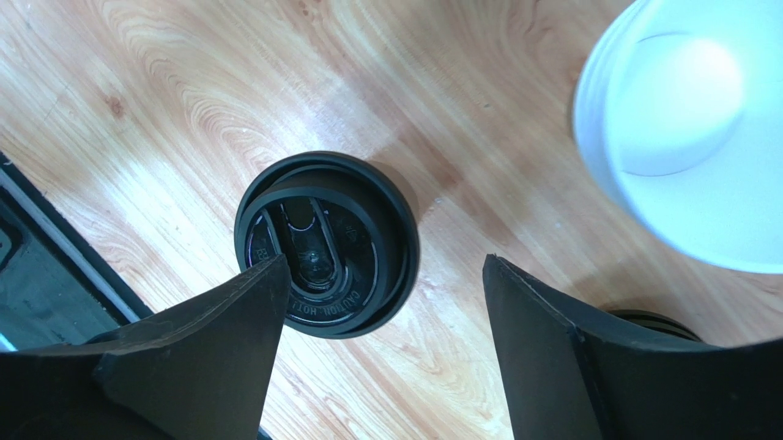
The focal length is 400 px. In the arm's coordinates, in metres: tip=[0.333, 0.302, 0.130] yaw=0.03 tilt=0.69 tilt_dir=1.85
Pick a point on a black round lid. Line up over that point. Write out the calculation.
Black round lid: pixel (325, 214)
Spot straight below the gripper: (391, 254)
Error right in the image ≈ -0.028 m
Error up in the image ≈ 0.016 m
Image right, in the arm's axes = (cos(yaw), sin(yaw)) = (cos(0.03), sin(0.03)) = (1.000, 0.030)
Image up, in the arm's axes = (-sin(yaw), cos(yaw)) = (-0.030, 1.000)
Move = error right · image right + error up · image up = -0.028 · (1.000, 0.030) + 0.016 · (-0.030, 1.000) = (-0.028, 0.015) m
Goal = tip + move = (0.333, 0.302) + (-0.028, 0.015) = (0.305, 0.317) m
Length of the move = √((-0.028)² + 0.015²) = 0.032 m
Lined up to begin with (within 0.02 m)? 0.032 ≥ 0.02, so no
